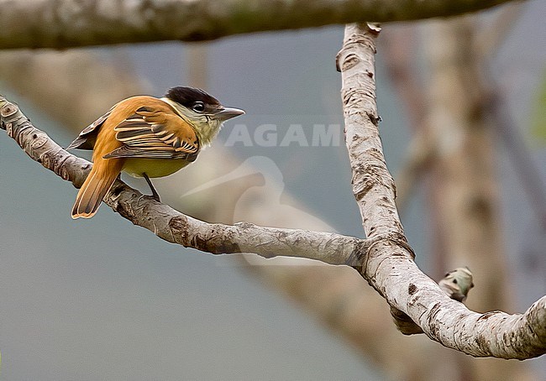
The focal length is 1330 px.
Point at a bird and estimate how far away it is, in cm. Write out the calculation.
Pixel: (147, 140)
Edge pixels: (73, 207), (217, 100)
Apparent size = sqrt((217 - 73)^2 + (207 - 100)^2) = 179 px
Physical size: about 11.3 cm
Depth = focal length * physical size / apparent size = 1330 * 11.3 / 179 = 84.0 cm
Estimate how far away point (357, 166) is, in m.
0.767
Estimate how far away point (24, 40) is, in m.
0.564
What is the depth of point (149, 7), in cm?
57.1
